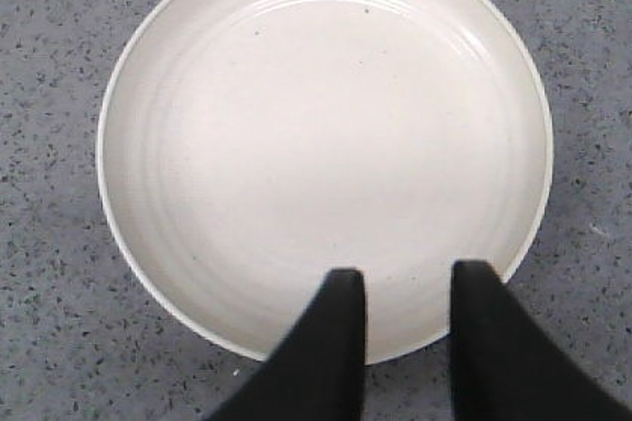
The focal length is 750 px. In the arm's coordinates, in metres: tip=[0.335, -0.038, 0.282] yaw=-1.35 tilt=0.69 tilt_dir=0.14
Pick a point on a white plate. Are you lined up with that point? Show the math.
White plate: pixel (323, 106)
Spot straight below the gripper: (360, 347)
Error right in the picture ≈ -0.021 m
Error up in the picture ≈ 0.109 m
Picture right, in the arm's axes = (cos(yaw), sin(yaw)) = (cos(-1.35), sin(-1.35)) = (0.219, -0.976)
Picture up, in the arm's axes = (-sin(yaw), cos(yaw)) = (0.976, 0.219)
Move = error right × picture right + error up × picture up = -0.021 × (0.219, -0.976) + 0.109 × (0.976, 0.219) = (0.102, 0.044) m
New position = tip + move = (0.335, -0.038) + (0.102, 0.044) = (0.437, 0.006) m
Distance to move = √(0.102² + 0.044²) = 0.111 m
Lined up (within 0.02 m)? 0.111 ≥ 0.02, so no
